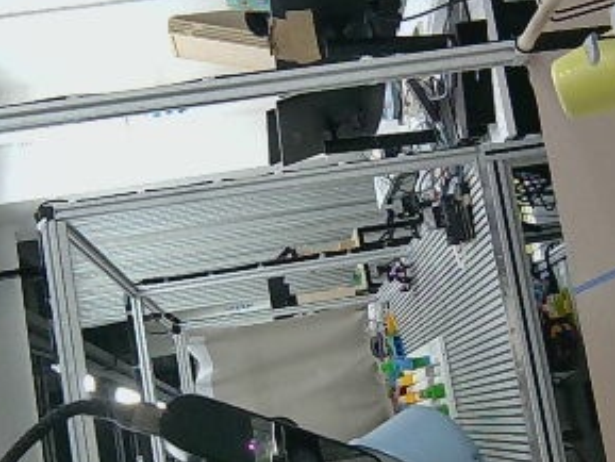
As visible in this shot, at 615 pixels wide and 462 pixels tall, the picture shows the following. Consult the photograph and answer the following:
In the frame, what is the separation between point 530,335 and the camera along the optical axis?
208.3 centimetres

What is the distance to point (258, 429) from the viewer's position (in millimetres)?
365

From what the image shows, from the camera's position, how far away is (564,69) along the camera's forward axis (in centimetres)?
89.6

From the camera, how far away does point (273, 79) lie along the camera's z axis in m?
1.573

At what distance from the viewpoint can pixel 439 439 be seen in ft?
1.619

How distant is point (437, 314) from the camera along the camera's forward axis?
9.654 ft

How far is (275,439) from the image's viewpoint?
0.364 metres

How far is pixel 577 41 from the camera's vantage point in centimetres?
96.3
